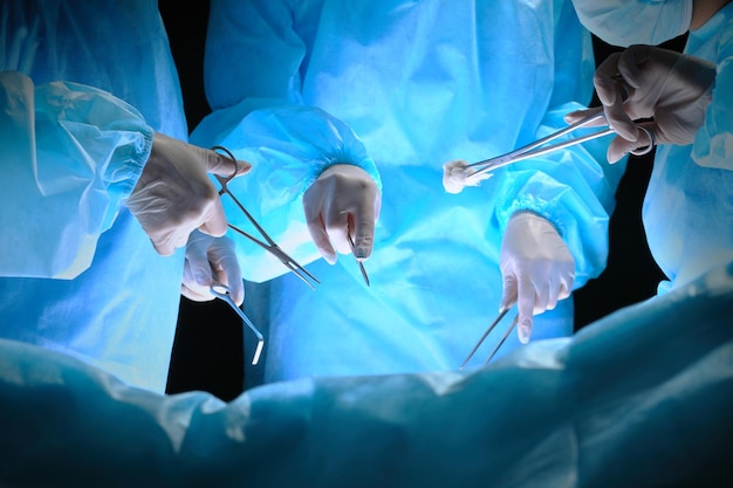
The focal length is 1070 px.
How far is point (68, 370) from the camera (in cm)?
79.5
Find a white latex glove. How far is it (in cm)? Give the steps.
Location: (651, 96)
Opposite edges: (566, 119), (714, 80)
Apparent size = √((714 − 566)² + (119 − 80)²) = 153 px
Physical size ≈ 16.0 cm
Distance = focal length × physical size / apparent size = 1070 × 16.0 / 153 = 111.9 cm
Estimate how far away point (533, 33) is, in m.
1.34
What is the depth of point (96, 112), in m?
1.00
